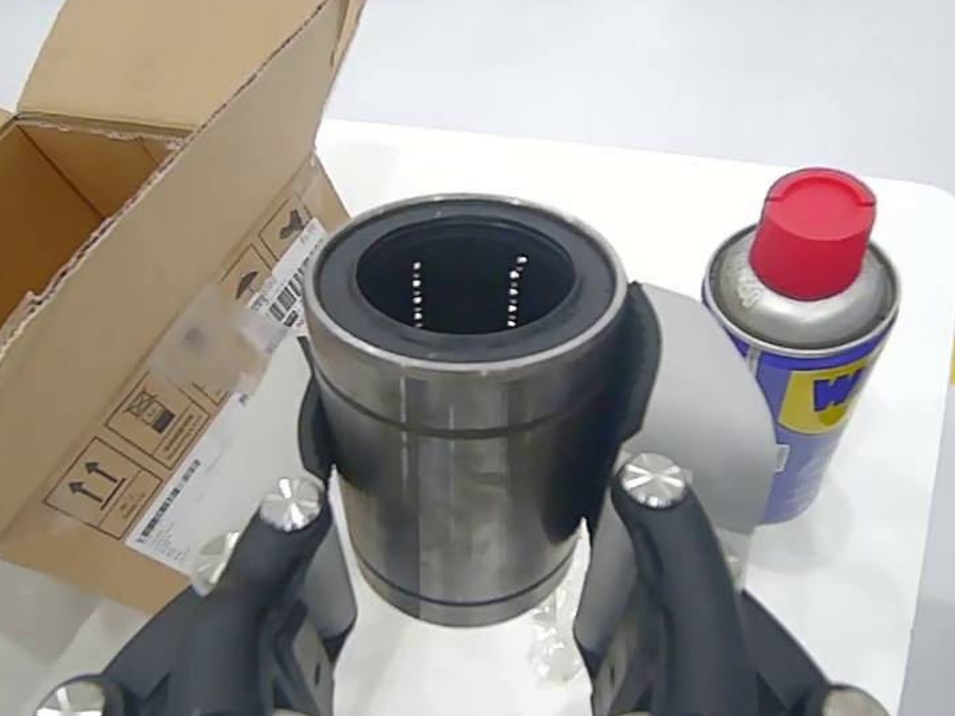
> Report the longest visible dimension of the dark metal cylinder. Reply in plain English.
I'd put the dark metal cylinder at 78mm.
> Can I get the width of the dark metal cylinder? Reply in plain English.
Something like 44mm.
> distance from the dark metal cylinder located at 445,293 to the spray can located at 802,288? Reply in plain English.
Best guess: 139mm.
